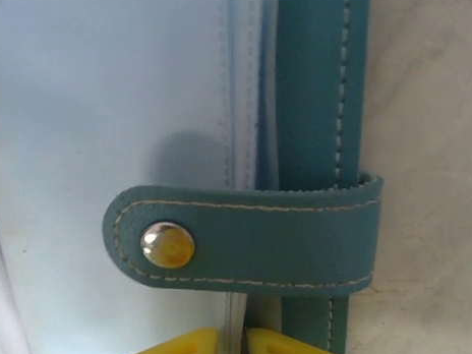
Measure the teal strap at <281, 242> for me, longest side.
4.7 centimeters
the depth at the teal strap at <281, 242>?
6.9 centimeters
